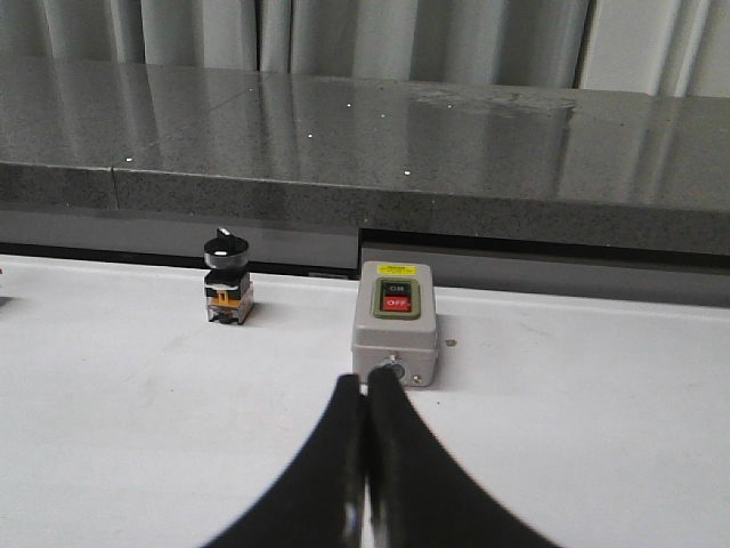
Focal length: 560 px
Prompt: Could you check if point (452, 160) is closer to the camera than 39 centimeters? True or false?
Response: False

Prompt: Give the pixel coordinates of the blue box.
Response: No blue box visible

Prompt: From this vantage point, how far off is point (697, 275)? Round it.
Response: Approx. 51 centimeters

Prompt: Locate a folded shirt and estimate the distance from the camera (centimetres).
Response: No folded shirt in this image

